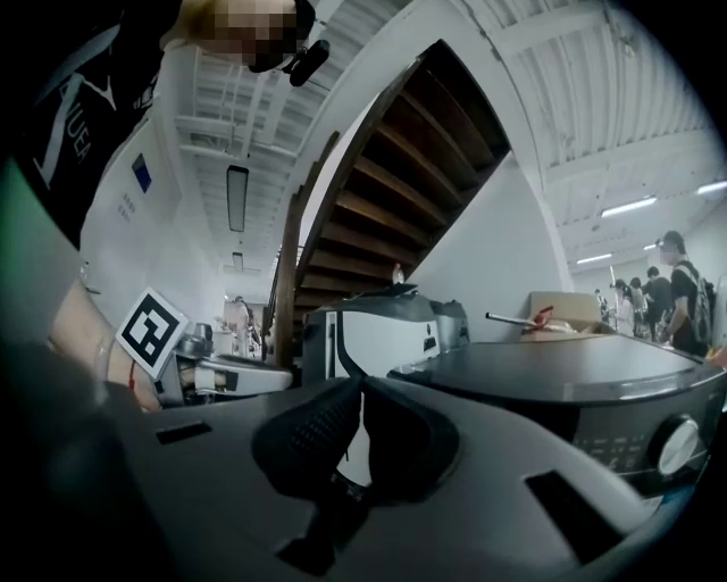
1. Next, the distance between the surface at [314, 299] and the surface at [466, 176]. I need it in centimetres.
approx. 201.1cm
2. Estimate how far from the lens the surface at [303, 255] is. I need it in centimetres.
approx. 144.9cm
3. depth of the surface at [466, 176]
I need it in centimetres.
approx. 133.0cm
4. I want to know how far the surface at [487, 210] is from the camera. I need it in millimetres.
approx. 1393mm
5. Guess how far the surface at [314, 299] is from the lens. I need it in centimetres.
approx. 183.7cm
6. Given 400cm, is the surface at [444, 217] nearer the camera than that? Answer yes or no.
yes
